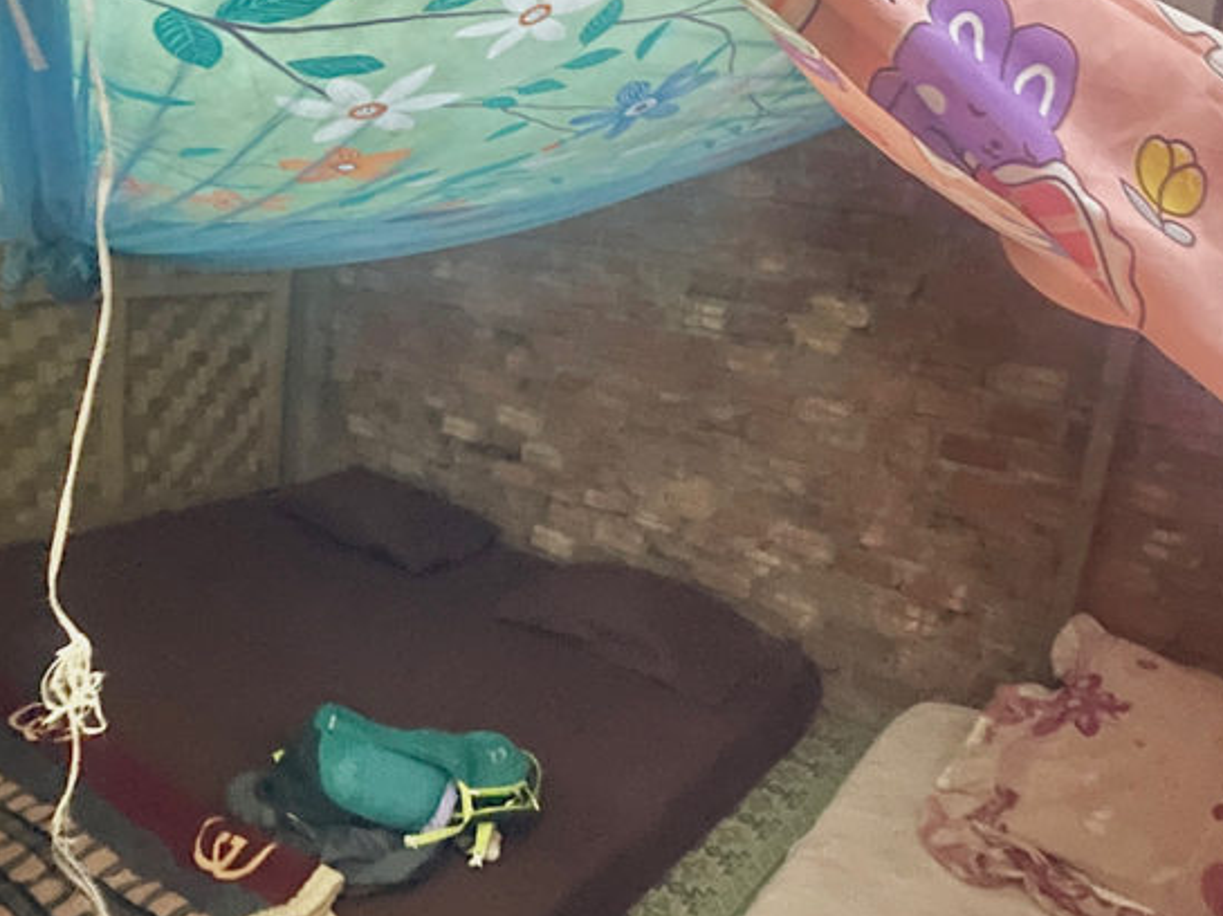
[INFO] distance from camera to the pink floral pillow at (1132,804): 1.66 metres.
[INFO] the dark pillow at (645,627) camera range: 2.21 metres.
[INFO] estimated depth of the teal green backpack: 1.67 metres.
